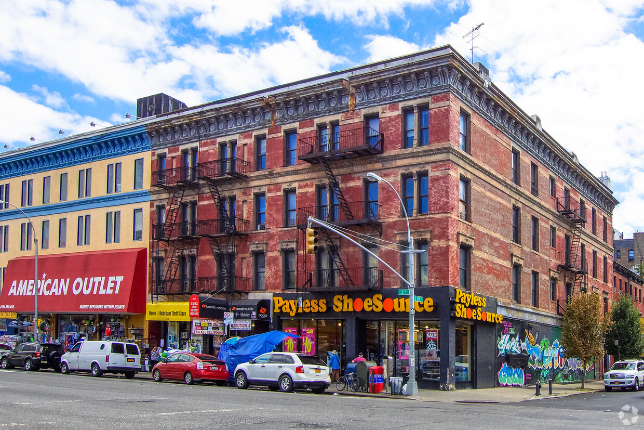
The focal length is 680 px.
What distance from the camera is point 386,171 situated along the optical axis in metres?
34.1

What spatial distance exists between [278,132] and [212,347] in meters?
13.0

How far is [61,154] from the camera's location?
158ft

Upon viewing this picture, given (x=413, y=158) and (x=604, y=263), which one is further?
(x=604, y=263)

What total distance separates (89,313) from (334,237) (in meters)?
18.1

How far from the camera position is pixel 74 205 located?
47.0m

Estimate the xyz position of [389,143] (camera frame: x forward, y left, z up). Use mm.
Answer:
(34188, -3396, 3566)

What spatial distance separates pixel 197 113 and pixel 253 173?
5.65 metres

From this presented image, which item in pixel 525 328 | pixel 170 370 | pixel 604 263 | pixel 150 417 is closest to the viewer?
pixel 150 417

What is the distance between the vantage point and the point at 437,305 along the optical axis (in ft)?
104

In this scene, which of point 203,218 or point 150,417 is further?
point 203,218

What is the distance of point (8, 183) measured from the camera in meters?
52.0

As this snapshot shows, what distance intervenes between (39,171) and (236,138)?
18297 mm

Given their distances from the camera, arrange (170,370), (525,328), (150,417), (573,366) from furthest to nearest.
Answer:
(573,366) → (525,328) → (170,370) → (150,417)

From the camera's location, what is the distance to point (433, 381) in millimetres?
31891

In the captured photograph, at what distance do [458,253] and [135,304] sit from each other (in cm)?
2053

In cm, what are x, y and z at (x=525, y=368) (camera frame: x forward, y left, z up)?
(3912, -1166, -882)

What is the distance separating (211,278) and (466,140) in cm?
1632

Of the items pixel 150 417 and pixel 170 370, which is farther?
pixel 170 370

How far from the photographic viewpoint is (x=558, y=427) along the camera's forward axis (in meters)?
16.4

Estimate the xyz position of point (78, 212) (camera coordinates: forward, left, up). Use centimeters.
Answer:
(4669, 1665, 14)

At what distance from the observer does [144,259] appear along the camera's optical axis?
4284cm

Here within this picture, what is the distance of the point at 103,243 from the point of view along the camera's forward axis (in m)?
45.0
